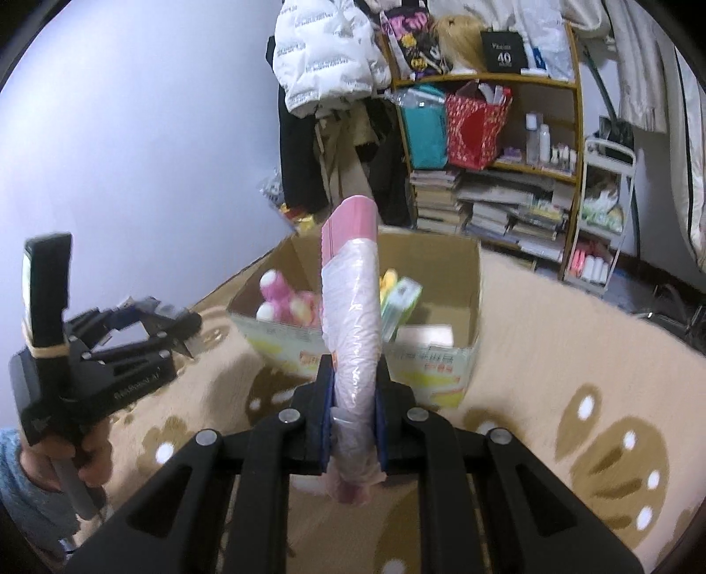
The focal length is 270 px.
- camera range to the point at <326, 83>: 25.0 in
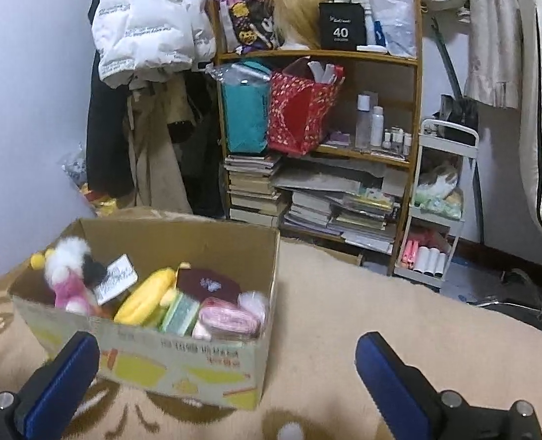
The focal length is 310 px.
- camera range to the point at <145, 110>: 39.3 in
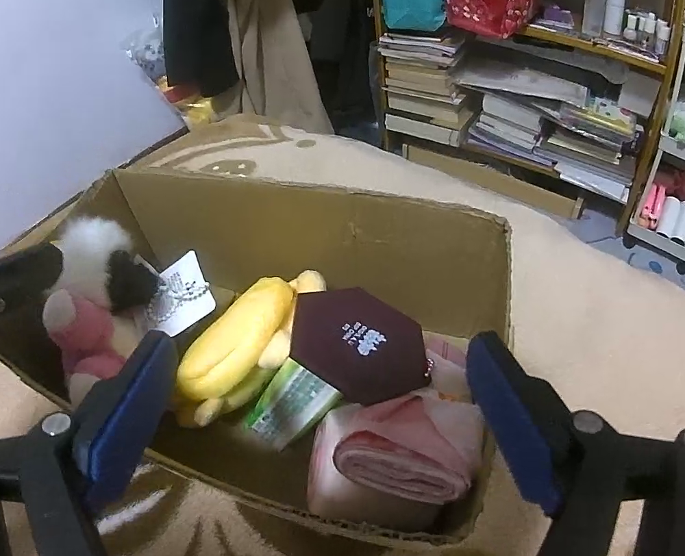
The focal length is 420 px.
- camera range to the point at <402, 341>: 7.6 in
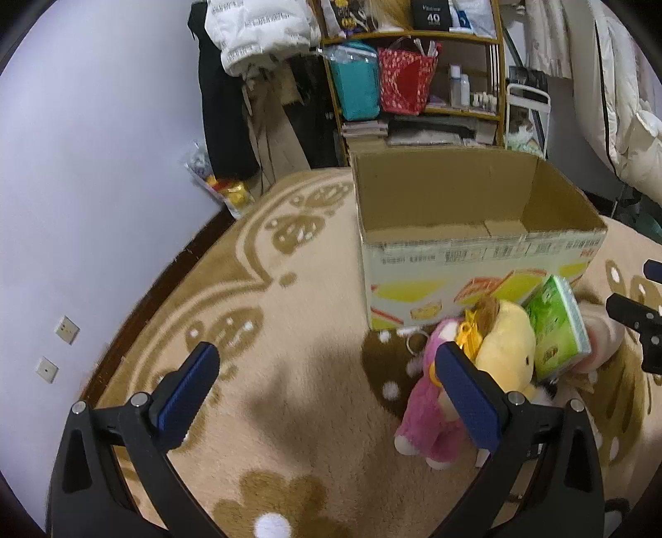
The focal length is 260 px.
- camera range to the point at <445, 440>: 5.1 in
